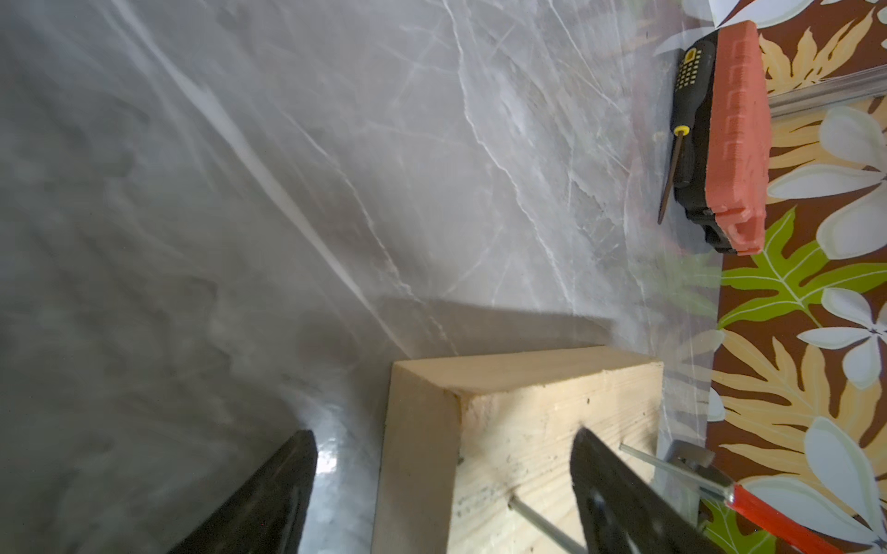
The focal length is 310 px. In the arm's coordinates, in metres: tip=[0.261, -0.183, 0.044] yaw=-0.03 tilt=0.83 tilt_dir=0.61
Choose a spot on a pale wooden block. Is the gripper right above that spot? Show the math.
Pale wooden block: pixel (485, 420)
Going straight down, the gripper lands at: (442, 449)
Gap right in the image ≈ 0.012 m
Gap up in the image ≈ 0.007 m
Image right, in the arm's axes = (cos(yaw), sin(yaw)) = (cos(-0.03), sin(-0.03)) = (1.000, -0.030)
Image up, in the arm's axes = (-sin(yaw), cos(yaw)) = (0.030, 1.000)
Move = gap right * image right + gap up * image up = 0.012 * (1.000, -0.030) + 0.007 * (0.030, 1.000) = (0.012, 0.007) m
Target = tip + move = (0.261, -0.183) + (0.012, 0.007) = (0.273, -0.176) m
Distance to move = sqrt(0.012^2 + 0.007^2) = 0.014 m
Lined up (within 0.02 m)? 0.014 < 0.02, so yes
